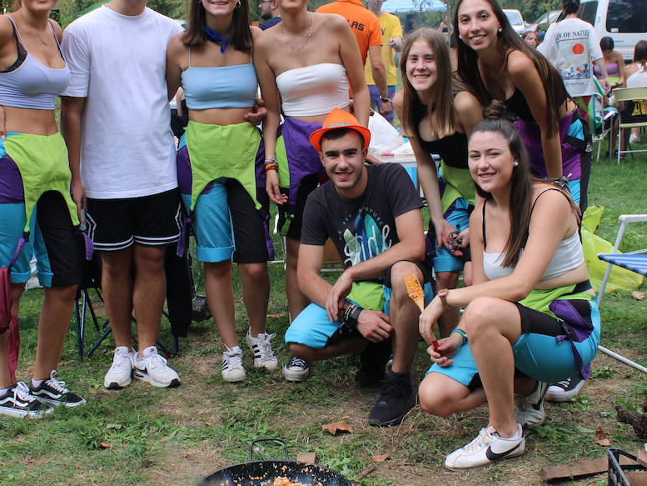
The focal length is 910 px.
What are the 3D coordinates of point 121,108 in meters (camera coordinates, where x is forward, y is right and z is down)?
(4.18, -0.93, -0.62)

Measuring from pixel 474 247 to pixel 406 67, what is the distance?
0.92m

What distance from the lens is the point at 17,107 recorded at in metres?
3.87

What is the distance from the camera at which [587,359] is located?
3633 mm

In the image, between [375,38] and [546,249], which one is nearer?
[546,249]

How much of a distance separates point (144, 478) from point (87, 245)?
3.99 ft

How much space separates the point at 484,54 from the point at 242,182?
4.26 feet

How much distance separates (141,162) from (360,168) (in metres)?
1.02

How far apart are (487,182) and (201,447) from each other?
163cm

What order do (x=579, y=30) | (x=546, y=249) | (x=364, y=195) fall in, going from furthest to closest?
(x=579, y=30) > (x=364, y=195) > (x=546, y=249)

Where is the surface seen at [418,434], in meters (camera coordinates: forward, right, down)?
(3.90, 0.40, 0.82)

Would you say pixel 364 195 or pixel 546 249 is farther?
pixel 364 195

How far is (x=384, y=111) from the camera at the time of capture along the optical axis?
8.58 m

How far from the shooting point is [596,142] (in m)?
11.1

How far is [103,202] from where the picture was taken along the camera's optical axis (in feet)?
14.0

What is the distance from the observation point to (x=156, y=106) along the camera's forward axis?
167 inches

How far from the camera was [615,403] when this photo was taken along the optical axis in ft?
13.7

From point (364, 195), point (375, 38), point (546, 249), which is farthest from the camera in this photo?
point (375, 38)

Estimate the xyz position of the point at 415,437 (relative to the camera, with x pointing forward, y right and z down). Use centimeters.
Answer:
(388, 39, 82)

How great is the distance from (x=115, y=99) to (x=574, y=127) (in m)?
2.21

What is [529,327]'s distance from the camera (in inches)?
137

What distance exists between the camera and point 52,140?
3.94 meters
